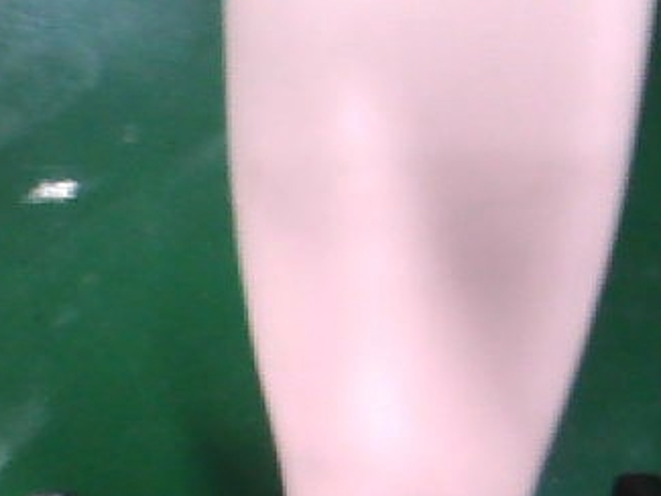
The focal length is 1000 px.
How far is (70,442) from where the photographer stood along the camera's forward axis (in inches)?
6.65

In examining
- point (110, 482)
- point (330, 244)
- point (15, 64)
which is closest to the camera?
point (330, 244)

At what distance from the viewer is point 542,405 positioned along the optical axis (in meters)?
0.105

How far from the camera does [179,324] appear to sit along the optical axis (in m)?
0.163

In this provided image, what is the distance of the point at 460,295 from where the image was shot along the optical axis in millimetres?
96

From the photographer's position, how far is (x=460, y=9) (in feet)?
0.306

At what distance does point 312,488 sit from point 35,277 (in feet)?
0.251

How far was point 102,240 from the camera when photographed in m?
0.159

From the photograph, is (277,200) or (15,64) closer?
(277,200)

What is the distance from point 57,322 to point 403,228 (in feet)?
0.284

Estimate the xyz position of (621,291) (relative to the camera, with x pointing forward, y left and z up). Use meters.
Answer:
(0.162, -0.047, -0.007)

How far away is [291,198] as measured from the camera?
0.320 feet

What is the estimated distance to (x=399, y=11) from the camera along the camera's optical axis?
93mm

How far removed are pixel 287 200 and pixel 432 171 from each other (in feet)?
0.047

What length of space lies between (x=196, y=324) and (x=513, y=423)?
0.075 m

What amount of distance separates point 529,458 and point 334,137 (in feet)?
0.131

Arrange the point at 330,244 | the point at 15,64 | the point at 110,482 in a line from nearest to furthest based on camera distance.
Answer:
1. the point at 330,244
2. the point at 15,64
3. the point at 110,482

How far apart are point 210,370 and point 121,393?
0.015 m

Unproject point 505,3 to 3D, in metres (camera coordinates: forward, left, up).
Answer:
(0.094, -0.016, 0.022)

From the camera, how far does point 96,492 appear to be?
0.563ft

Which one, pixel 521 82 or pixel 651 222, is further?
pixel 651 222

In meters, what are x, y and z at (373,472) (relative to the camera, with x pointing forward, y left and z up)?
(0.098, -0.004, -0.022)

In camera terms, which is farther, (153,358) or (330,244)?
(153,358)
